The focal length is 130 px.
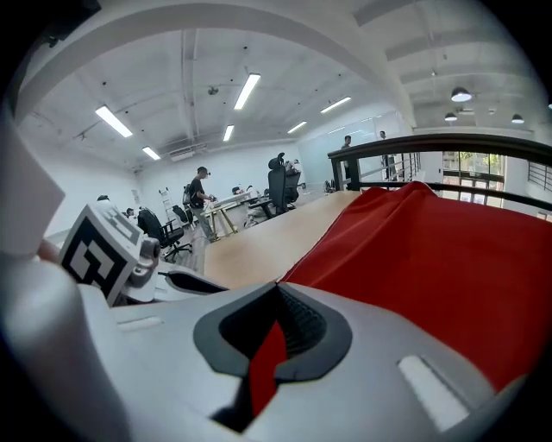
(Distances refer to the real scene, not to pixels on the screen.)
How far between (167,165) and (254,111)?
4316 millimetres

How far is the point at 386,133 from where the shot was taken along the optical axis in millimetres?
3324

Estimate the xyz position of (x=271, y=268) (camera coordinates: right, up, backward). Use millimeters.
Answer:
(-13, -109, -291)

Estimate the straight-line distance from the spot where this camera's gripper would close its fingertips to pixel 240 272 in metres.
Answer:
0.22

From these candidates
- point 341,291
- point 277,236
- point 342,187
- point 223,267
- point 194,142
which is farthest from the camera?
point 194,142

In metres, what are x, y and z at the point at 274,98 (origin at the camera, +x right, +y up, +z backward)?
(-0.073, 4.258, -3.580)

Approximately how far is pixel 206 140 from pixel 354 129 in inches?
239.34

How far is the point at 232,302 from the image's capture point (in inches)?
2.80

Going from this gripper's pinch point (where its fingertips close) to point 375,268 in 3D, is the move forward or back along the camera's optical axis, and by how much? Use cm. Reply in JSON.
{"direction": "forward", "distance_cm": 9.0}

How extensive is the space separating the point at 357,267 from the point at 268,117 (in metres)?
6.58

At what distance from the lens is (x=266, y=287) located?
97mm

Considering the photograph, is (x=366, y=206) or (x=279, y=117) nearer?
(x=366, y=206)

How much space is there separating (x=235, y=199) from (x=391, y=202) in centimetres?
275.3

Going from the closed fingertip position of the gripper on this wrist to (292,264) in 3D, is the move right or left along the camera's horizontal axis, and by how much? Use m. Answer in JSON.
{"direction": "right", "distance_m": 0.043}

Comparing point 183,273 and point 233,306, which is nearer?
point 233,306

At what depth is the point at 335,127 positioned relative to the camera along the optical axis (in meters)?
4.67

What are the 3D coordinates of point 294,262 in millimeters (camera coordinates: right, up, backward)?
(40, -95, -287)

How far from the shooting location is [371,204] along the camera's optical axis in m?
0.44

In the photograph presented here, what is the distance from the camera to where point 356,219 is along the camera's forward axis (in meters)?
0.38

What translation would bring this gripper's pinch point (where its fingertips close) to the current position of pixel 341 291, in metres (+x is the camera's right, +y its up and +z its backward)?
(0.112, -0.061, -0.076)

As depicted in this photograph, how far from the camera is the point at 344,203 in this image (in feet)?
1.80

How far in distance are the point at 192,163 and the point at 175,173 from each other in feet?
2.92

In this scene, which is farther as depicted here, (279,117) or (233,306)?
(279,117)

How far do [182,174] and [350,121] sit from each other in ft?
24.34

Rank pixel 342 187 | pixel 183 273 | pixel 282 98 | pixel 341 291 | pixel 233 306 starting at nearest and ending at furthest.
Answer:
pixel 233 306 < pixel 183 273 < pixel 341 291 < pixel 342 187 < pixel 282 98

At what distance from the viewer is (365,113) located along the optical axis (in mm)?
3512

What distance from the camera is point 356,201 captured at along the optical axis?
1.660 ft
